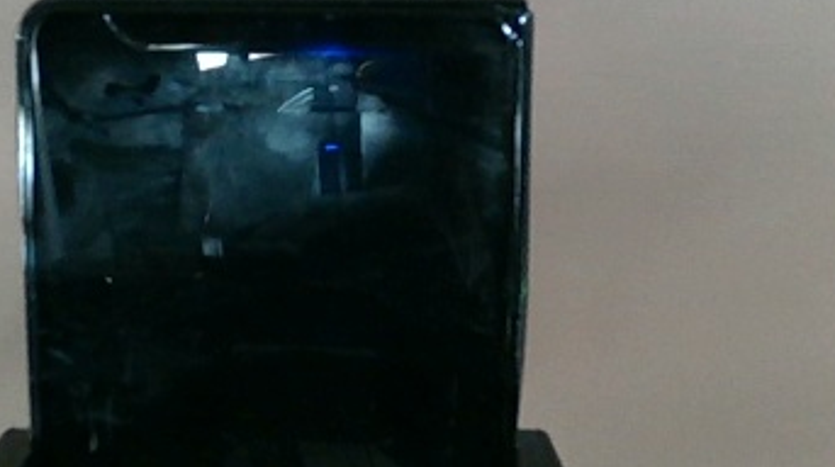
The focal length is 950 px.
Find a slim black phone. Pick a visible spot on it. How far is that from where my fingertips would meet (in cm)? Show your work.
Where the fingertips would meet: at (274, 466), depth ≈ 16.4 cm
Slim black phone: at (273, 183), depth ≈ 13.2 cm
Forward = object depth − fingertip depth = 13.2 − 16.4 = -3.2 cm
Right of the fingertips ≈ 0.2 cm
Down from the fingertips ≈ -5.2 cm
Straight-line distance = √(forward² + right² + down²) = √((-3.2)² + 0.2² + (-5.2)²) = 6.1 cm
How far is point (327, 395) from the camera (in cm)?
13.7
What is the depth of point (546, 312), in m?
0.250
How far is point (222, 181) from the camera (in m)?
0.133
